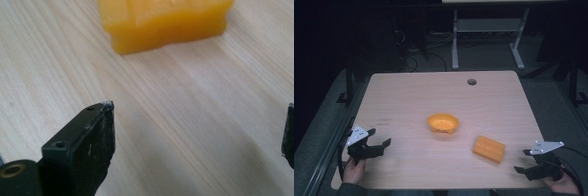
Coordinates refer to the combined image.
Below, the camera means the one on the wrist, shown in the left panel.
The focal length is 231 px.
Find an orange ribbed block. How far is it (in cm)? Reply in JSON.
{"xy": [164, 4], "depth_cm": 12.1}
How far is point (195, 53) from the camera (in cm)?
14.4
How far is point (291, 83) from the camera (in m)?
0.138
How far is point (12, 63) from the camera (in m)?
0.146
